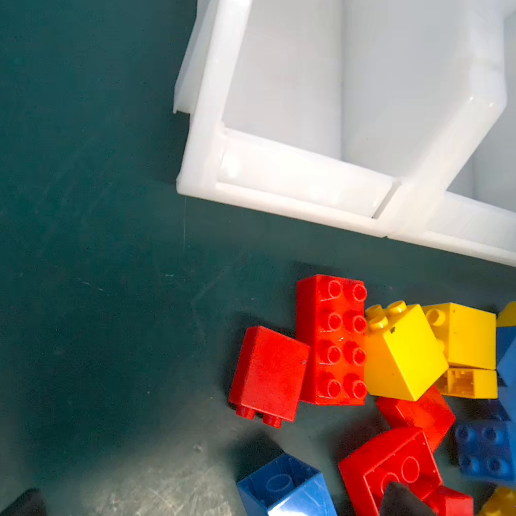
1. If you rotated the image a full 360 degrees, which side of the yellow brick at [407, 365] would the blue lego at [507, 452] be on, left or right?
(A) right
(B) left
A
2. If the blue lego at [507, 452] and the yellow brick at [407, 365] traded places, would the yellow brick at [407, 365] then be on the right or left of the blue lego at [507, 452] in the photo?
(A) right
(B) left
A
